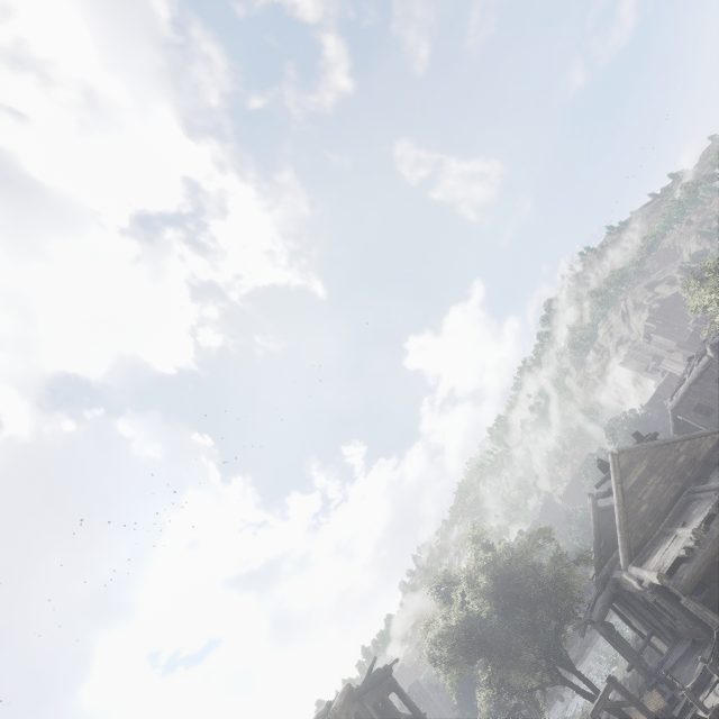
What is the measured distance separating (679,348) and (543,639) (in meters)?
63.0

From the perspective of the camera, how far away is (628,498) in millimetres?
16859

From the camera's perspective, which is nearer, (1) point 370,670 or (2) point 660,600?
(2) point 660,600

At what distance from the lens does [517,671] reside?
2055 cm

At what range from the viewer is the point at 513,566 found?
82.1 feet

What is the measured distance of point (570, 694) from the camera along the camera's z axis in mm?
42250

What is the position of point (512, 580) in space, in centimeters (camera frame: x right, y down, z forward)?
(1011, 1456, 2370)

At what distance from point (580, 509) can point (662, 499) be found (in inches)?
2036

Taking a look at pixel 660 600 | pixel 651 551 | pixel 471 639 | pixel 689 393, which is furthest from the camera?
pixel 689 393

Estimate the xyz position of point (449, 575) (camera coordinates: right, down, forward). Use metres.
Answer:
(7.06, 16.89, 28.08)

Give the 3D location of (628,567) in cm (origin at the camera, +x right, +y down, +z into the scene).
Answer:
(1157, 896, 1546)

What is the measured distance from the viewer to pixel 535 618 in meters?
25.3

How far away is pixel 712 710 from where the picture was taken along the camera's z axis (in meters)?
11.0

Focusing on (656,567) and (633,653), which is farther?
(633,653)

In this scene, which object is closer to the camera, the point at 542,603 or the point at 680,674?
the point at 680,674

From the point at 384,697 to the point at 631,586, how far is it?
12.7 metres

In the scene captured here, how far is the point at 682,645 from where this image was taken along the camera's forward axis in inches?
629

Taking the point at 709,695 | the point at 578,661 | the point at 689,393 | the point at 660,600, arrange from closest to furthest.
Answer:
the point at 709,695, the point at 660,600, the point at 689,393, the point at 578,661

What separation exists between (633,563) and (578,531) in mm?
55271

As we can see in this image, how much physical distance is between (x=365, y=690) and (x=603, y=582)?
522 inches

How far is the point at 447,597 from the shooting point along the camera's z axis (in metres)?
27.2

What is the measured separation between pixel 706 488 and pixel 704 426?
504 inches

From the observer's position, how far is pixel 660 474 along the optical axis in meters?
16.9
